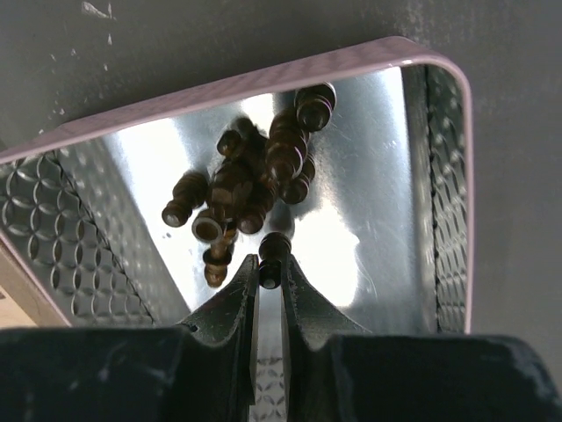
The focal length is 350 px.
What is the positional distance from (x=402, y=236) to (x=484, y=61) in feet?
0.264

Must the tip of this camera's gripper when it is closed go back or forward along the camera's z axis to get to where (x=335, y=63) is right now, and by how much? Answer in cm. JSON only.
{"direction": "back", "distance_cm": 4.5}

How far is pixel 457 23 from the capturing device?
0.402 ft

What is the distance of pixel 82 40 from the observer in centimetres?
13.9

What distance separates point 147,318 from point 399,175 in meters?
0.170

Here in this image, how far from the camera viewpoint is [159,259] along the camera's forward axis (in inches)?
7.58

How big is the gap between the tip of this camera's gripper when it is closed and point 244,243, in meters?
0.034

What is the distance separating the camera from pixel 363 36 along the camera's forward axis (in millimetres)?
128

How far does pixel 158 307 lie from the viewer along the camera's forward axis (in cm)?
21.1

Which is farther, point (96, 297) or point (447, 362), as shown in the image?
point (96, 297)

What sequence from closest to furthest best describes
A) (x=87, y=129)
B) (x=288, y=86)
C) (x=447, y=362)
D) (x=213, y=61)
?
(x=447, y=362) < (x=288, y=86) < (x=87, y=129) < (x=213, y=61)

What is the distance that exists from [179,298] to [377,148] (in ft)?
0.463

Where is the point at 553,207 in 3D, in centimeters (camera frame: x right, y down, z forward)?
(12.4, -0.3, 15.4)

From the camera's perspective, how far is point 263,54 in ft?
0.441

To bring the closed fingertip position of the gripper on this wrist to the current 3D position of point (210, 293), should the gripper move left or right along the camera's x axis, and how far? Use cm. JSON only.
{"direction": "left", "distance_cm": 3.7}

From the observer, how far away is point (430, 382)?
0.032 meters

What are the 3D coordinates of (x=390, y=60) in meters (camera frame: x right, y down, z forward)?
(0.029, -0.040, 0.089)

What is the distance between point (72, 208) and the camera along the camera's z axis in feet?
0.552

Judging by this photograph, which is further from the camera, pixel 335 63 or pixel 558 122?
pixel 558 122

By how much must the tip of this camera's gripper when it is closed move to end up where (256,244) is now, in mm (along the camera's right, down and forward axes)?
(-9, -4, 30)

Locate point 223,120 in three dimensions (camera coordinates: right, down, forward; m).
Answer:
(-0.025, -0.040, 0.149)

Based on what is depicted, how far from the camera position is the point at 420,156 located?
146 mm

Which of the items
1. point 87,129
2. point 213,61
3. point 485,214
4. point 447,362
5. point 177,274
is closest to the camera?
point 447,362

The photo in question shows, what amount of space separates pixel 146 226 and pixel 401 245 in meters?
0.132

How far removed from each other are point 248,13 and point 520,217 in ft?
0.486

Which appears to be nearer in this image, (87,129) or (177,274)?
(87,129)

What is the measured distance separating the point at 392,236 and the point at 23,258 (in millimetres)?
162
